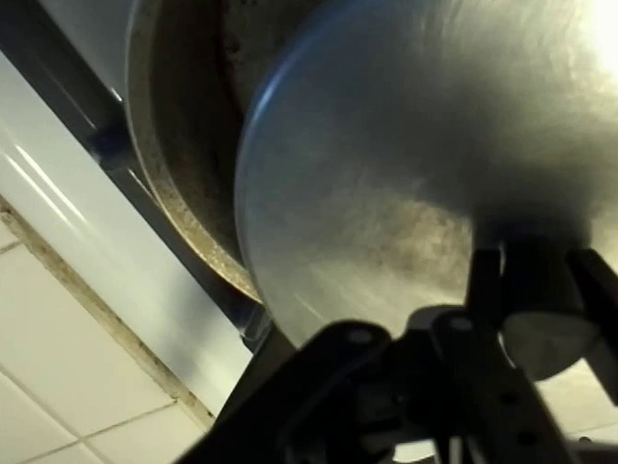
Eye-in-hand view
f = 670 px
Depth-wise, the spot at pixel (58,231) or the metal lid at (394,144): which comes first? the metal lid at (394,144)
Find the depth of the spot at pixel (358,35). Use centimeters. 14.1 cm
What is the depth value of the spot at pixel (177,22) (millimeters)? 199 mm
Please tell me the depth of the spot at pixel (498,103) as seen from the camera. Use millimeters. 142 mm
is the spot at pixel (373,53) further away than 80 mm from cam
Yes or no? yes
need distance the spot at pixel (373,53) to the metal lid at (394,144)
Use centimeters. 2.2 cm
